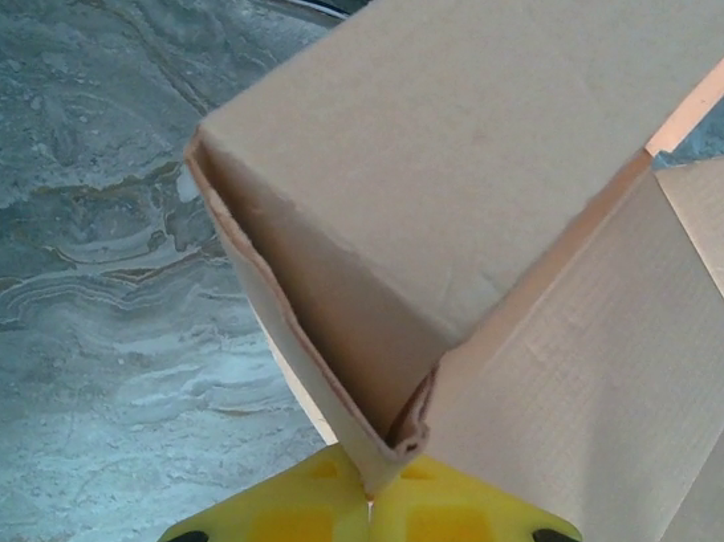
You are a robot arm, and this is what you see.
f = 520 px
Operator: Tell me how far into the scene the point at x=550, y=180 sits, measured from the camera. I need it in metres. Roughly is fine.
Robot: around 0.06 m
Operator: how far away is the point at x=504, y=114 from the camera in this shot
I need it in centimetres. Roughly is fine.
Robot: around 6 cm
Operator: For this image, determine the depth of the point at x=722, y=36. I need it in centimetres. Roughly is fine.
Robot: around 7 cm
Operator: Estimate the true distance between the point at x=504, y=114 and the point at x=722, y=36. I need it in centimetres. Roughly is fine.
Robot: around 4 cm
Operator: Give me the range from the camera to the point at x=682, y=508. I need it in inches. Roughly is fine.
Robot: around 7 in
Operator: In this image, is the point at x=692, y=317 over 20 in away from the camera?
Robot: no
